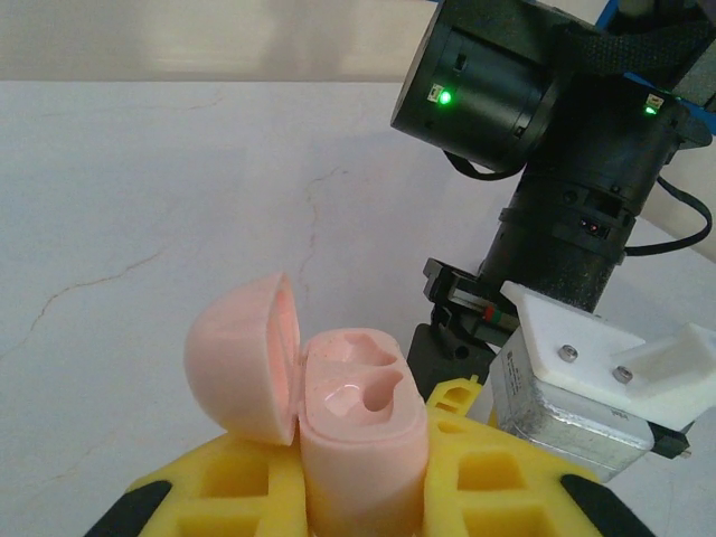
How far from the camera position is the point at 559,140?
0.195 metres

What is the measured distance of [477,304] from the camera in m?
0.196

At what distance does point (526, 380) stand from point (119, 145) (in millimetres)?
393

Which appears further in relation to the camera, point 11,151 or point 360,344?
point 11,151

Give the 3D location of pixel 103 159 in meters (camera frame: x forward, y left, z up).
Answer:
(0.369, 0.216, 0.092)

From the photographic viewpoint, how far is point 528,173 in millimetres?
209

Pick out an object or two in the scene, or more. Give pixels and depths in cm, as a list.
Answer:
- pale pink charging case (364, 430): 6.3 cm

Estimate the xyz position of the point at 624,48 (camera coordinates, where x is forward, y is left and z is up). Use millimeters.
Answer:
(161, -98, 81)

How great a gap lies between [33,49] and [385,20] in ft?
1.641

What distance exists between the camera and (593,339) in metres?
0.154

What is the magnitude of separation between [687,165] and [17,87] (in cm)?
83.2

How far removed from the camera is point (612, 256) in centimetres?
19.3

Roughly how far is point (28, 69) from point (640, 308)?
672 millimetres

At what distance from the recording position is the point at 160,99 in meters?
0.475

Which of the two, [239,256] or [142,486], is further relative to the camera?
[239,256]

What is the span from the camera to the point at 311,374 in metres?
0.076

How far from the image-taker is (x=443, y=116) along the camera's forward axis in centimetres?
18.6

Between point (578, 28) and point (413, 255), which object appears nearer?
point (578, 28)
